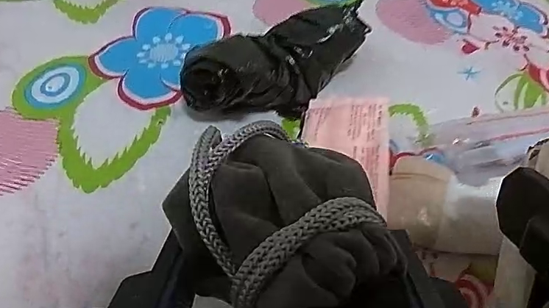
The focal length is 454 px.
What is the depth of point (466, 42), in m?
0.286
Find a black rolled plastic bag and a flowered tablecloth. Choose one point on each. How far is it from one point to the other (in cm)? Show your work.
Black rolled plastic bag: pixel (273, 65), depth: about 20.1 cm
Flowered tablecloth: pixel (45, 76), depth: about 23.9 cm
Gap across the image: about 13.5 cm
Depth gap = 23.9 - 20.1 = 3.8 cm
Distance = sqrt(gap across the image^2 + depth gap^2) = sqrt(13.5^2 + 3.8^2) = 14.0 cm
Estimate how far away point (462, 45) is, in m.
0.284
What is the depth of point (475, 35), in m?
0.298
